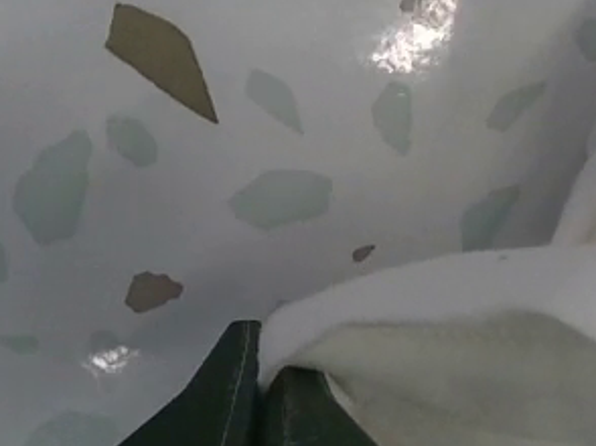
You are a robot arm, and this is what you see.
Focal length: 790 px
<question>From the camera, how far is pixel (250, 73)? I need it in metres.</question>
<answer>Roughly 0.149 m.</answer>
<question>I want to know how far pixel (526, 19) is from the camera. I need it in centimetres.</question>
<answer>Roughly 16.0 cm.</answer>
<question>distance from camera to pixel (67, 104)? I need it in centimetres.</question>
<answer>Roughly 14.3 cm.</answer>
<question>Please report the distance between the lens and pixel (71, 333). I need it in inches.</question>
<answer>Roughly 6.2 in.</answer>
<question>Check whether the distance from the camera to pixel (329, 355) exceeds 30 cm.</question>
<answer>No.</answer>
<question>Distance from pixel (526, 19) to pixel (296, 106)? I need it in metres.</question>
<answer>Roughly 0.051 m.</answer>
